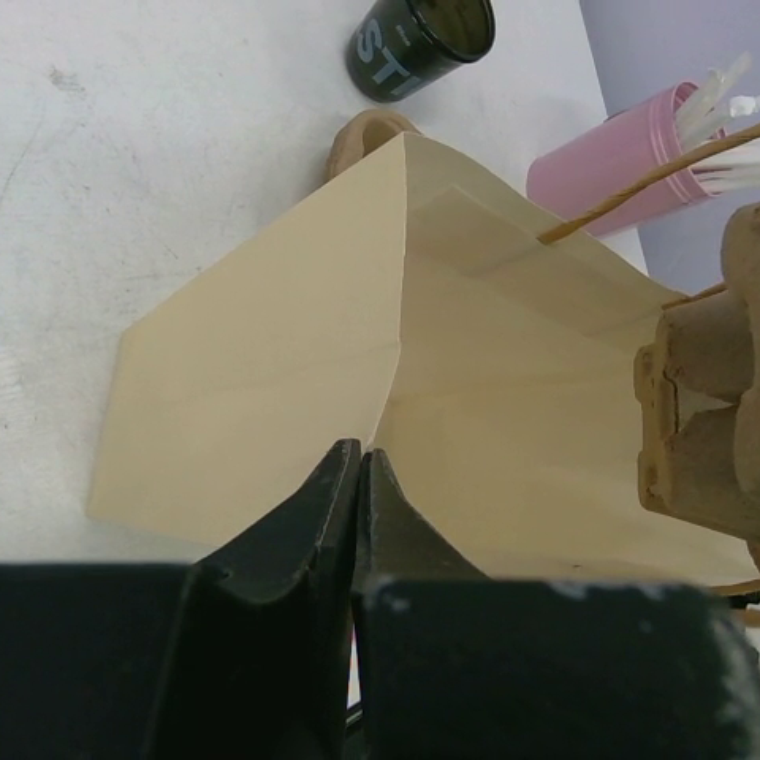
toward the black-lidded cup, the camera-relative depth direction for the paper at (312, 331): farther
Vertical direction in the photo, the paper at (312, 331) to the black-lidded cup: up.
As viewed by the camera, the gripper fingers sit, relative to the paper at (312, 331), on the right.
